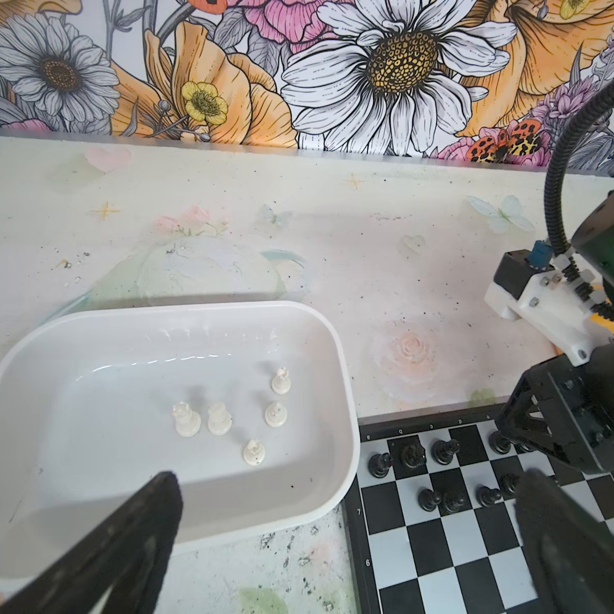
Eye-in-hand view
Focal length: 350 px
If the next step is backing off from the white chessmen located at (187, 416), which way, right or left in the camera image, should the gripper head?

right

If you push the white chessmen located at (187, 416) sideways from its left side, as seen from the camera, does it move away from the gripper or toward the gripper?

toward the gripper

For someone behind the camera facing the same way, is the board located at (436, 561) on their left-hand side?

no

